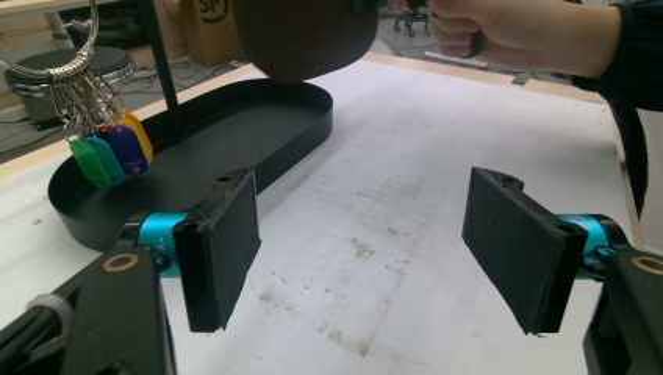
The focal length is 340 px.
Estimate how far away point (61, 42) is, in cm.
148.2
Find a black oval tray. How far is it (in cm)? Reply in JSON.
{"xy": [258, 121], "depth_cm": 41.3}
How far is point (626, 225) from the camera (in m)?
0.27
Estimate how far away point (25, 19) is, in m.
1.41
